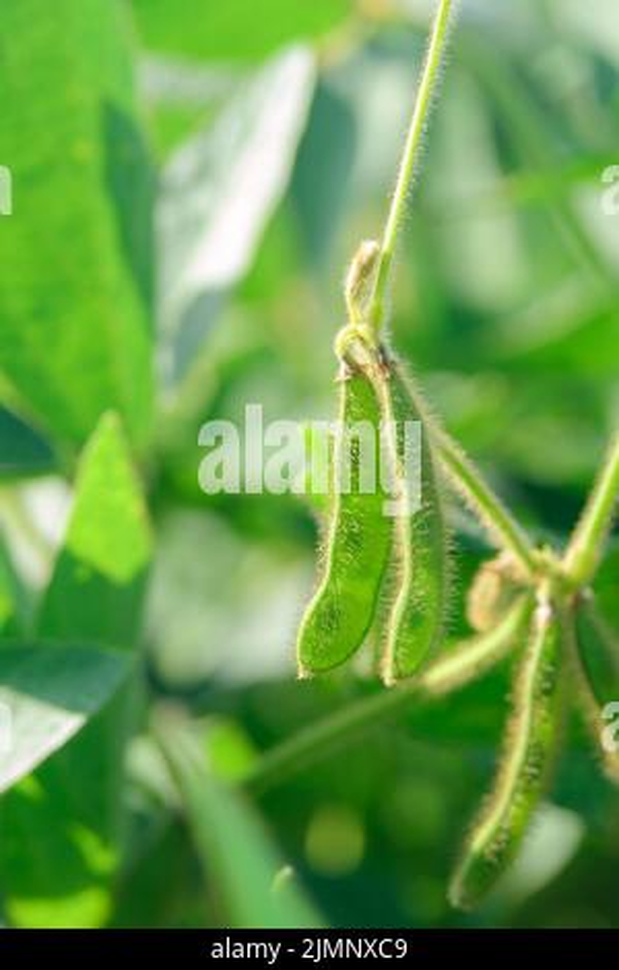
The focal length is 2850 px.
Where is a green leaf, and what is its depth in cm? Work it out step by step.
Position in the image: (225, 197)
Endpoints: (168, 374), (291, 48)
Apparent size = sqrt((291 - 168)**2 + (374 - 48)**2) = 348 px
Actual size ~ 6.6 cm
Depth = focal length * actual size / apparent size = 2850 * 6.6 / 348 = 54.1 cm
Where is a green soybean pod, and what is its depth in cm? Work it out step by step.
Position in the image: (413, 535)
Endpoints: (393, 362), (413, 671)
Apparent size = sqrt((413 - 393)**2 + (671 - 362)**2) = 310 px
Actual size ~ 4.5 cm
Depth = focal length * actual size / apparent size = 2850 * 4.5 / 310 = 41.4 cm
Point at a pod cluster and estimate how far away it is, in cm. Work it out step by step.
Position in the image: (380, 531)
Endpoints: (384, 353), (384, 680)
Apparent size = 680 - 353 = 327 px
Actual size ~ 4.7 cm
Depth = focal length * actual size / apparent size = 2850 * 4.7 / 327 = 41.0 cm
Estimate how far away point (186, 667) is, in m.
0.592
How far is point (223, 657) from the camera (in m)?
0.594
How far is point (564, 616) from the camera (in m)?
0.433
